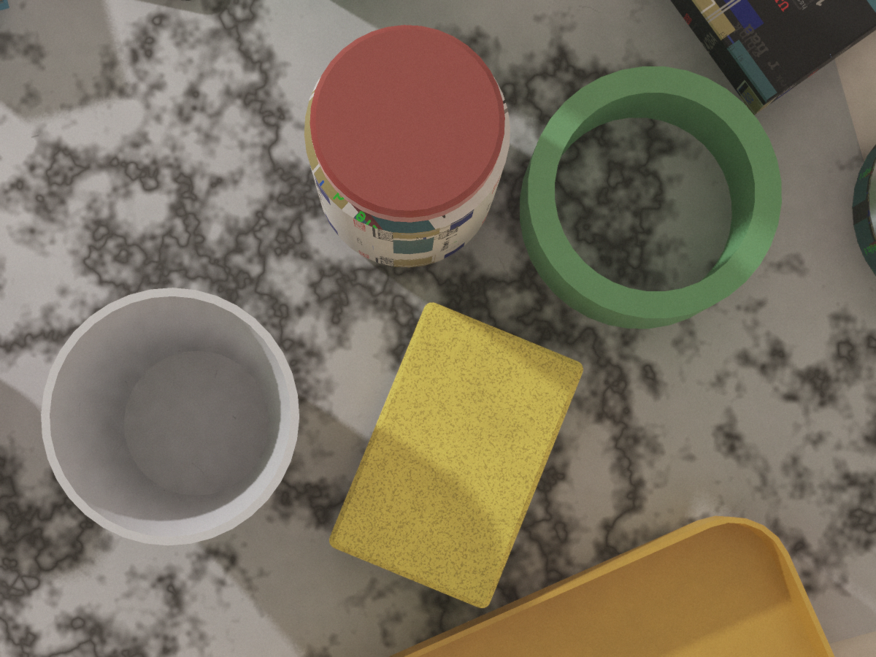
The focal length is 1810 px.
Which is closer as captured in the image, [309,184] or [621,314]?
[621,314]

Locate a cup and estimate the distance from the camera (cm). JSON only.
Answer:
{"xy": [170, 416], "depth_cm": 71.6}

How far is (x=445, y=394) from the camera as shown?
0.687 meters

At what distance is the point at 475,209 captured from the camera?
62.7 cm

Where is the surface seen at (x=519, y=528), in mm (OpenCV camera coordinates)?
(31, 76, 685)

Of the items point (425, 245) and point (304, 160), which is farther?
point (304, 160)

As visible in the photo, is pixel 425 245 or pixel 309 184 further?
pixel 309 184

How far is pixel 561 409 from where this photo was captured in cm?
68.8

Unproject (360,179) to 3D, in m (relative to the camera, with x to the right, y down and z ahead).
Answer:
(-0.026, -0.049, 0.601)

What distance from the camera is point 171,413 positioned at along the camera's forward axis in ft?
2.349

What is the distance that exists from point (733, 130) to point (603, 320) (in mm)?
91

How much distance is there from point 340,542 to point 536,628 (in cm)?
9.0

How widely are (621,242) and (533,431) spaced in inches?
3.67

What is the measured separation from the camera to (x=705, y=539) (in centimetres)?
71.7

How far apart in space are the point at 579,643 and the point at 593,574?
0.123ft

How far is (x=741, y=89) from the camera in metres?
0.727

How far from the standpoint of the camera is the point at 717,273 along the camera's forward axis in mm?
681

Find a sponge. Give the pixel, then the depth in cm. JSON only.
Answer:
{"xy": [456, 455], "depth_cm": 68.5}

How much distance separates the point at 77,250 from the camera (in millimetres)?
724
